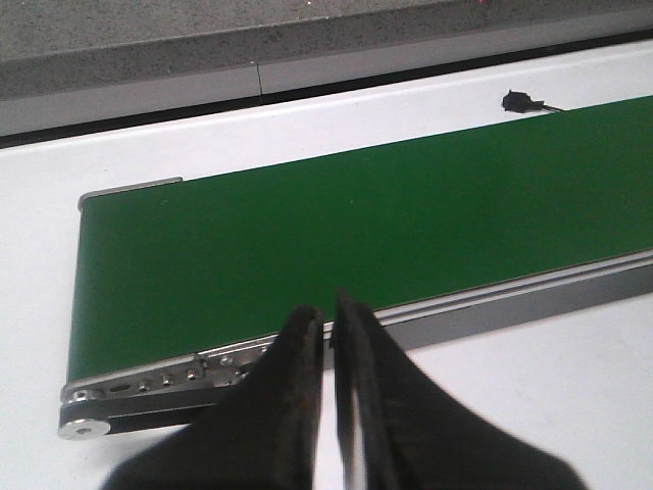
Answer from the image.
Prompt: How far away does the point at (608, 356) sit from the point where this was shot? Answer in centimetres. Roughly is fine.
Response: 37 cm from the camera.

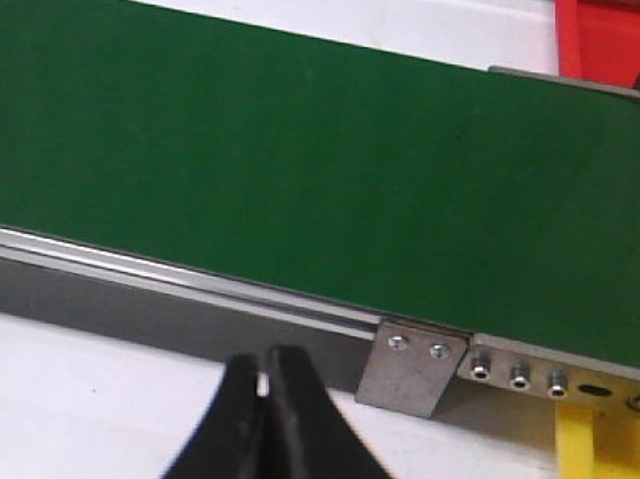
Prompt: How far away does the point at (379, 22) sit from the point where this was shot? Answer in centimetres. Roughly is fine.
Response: 51 cm from the camera.

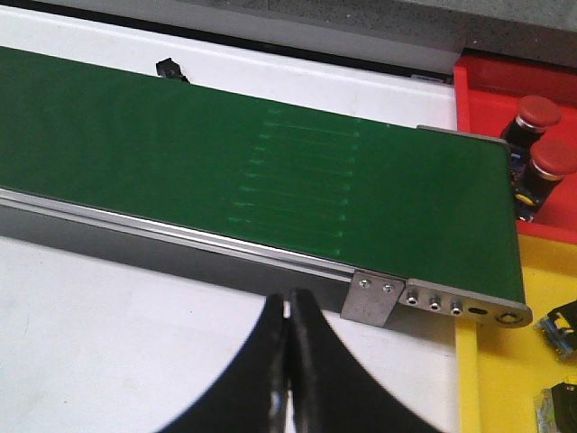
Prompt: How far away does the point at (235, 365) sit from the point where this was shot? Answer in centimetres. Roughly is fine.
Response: 8 cm from the camera.

